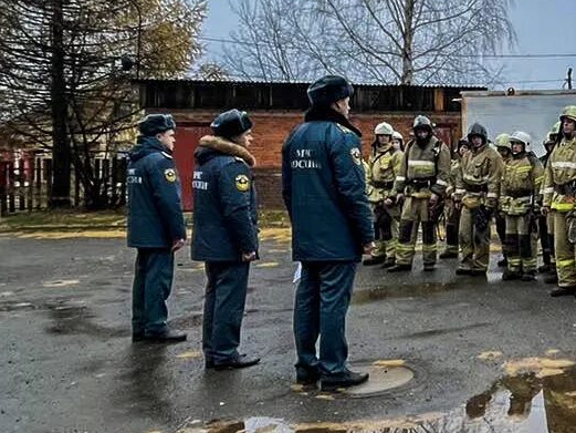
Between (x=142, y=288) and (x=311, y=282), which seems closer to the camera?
(x=311, y=282)

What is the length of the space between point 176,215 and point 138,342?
1144 millimetres

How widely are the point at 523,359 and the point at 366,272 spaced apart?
483cm

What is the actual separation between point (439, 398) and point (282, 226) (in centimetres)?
1313

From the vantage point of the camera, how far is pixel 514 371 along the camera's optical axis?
5382 mm

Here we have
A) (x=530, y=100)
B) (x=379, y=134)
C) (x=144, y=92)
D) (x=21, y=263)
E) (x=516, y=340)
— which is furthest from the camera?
(x=144, y=92)

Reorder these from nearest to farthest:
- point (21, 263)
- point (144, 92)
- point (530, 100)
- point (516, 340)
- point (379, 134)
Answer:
1. point (516, 340)
2. point (379, 134)
3. point (21, 263)
4. point (530, 100)
5. point (144, 92)

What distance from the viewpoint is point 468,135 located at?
1015cm

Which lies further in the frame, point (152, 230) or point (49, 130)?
point (49, 130)

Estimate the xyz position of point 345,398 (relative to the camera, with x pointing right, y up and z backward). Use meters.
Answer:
(0.37, -1.16, -5.01)

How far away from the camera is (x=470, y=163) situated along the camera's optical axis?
31.7 ft

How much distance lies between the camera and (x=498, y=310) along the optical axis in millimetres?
7495

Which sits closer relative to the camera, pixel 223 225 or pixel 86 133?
pixel 223 225

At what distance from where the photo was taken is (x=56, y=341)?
7.26m

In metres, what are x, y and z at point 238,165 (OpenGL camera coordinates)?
(-0.35, 0.38, -6.10)

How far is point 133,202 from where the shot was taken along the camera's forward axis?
6.95 metres

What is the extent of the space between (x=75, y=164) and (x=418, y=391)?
816 inches

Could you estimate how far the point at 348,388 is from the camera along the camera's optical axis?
5.21 meters

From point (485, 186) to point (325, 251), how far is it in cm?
485

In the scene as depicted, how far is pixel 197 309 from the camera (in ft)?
28.0

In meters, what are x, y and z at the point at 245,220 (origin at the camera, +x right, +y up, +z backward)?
(-0.28, -0.04, -5.86)

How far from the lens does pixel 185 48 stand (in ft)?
83.0

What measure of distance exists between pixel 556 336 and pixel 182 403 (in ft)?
10.3
